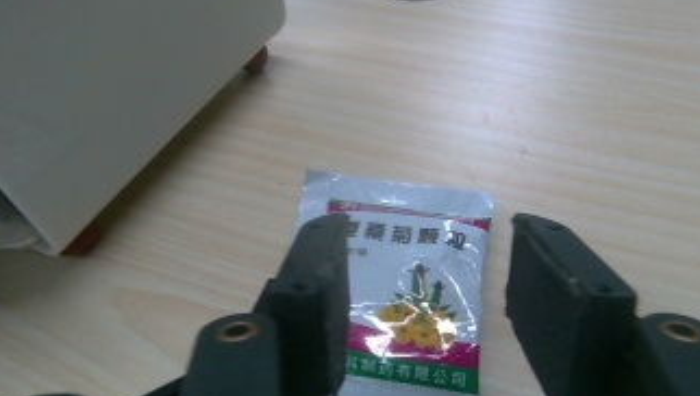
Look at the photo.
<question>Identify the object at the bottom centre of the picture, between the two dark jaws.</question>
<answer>It is a small shiny sachet with Chinese writing and a picture of yellow flowers on it.</answer>
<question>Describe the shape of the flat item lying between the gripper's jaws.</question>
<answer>It is roughly rectangular.</answer>
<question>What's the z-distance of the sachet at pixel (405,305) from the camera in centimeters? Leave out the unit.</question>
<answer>14.1</answer>
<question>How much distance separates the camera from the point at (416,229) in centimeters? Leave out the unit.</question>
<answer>15.8</answer>
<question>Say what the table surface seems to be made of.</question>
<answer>It seems to be made of light-coloured wood or a wood-look laminate.</answer>
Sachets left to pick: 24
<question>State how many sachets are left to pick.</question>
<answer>There are 24 sachets left to pick.</answer>
